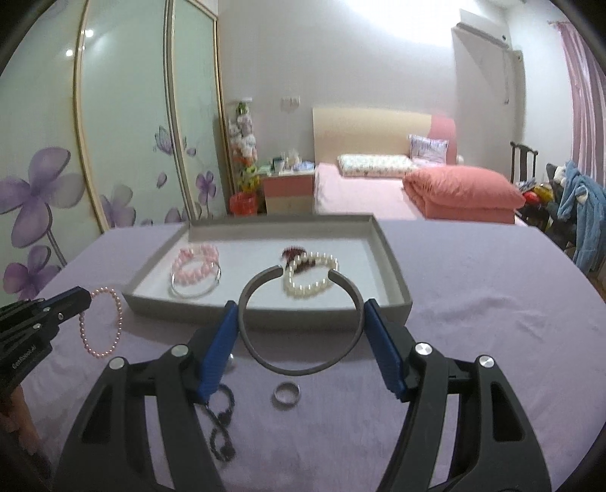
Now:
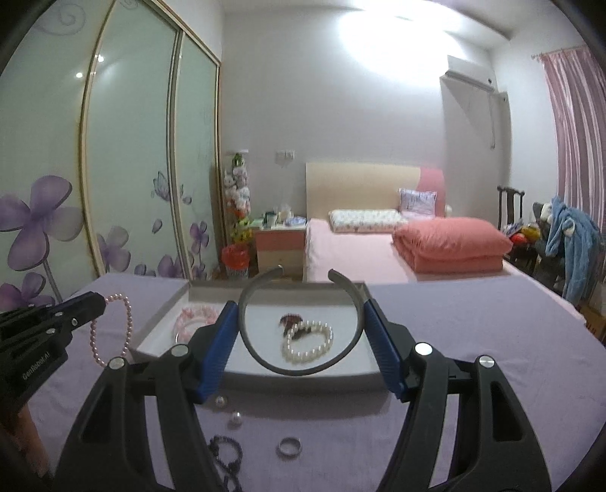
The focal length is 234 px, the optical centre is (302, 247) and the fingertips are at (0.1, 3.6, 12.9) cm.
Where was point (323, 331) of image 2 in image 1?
[328, 264]
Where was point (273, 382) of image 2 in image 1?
[270, 320]
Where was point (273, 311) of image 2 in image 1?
[275, 245]
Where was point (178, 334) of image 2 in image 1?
[174, 274]
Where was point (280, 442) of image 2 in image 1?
[276, 389]
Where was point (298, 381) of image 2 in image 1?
[298, 321]
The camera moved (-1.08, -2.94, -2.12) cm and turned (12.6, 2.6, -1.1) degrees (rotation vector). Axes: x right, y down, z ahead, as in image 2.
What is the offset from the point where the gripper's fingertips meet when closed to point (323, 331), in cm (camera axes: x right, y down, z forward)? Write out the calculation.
Same point in image 1: (328, 264)
Lens distortion: too large to triangulate
Estimated depth: about 31.8 cm
Right of the camera: about 3.1 cm
Down from the camera: about 12.1 cm
From the fingertips = (right, down, depth) - fingertips = (3.1, 12.1, 31.8) - (0.1, 3.6, 12.9) = (3.0, 8.5, 18.9) cm
Would closing now pinch that exact spot? no
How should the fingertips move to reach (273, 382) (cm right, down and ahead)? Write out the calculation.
Same point in image 1: (270, 320)
Lens distortion: too large to triangulate
Estimated depth: about 20.3 cm
Right of the camera: about -2.9 cm
Down from the camera: about 13.5 cm
From the fingertips = (right, down, depth) - fingertips = (-2.9, 13.5, 20.3) - (0.1, 3.6, 12.9) = (-3.0, 9.9, 7.4) cm
Would closing now pinch that exact spot? no
